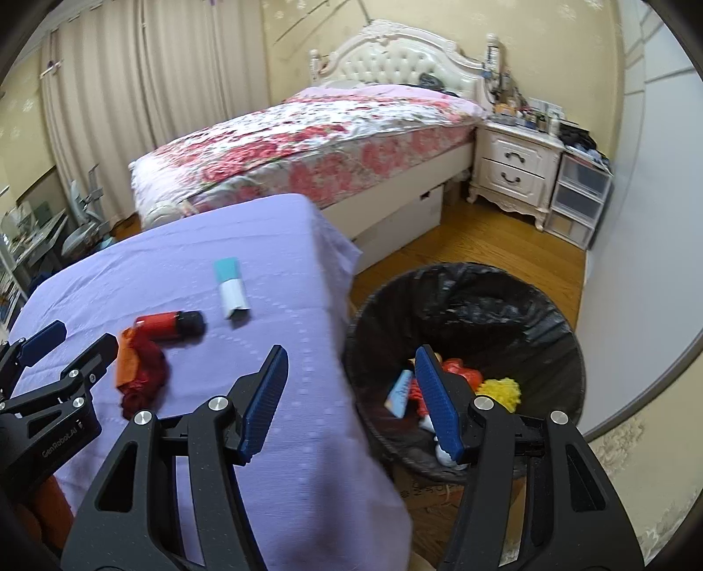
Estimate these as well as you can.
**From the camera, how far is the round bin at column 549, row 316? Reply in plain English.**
The depth is 27.0 cm.

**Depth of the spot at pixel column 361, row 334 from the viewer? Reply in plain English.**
28.3 cm, roughly.

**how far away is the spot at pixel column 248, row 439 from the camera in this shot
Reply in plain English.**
Depth: 6.3 cm.

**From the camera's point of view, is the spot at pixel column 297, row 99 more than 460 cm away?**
No.

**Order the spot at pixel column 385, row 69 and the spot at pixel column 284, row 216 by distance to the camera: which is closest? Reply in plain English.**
The spot at pixel column 284, row 216, it seems.

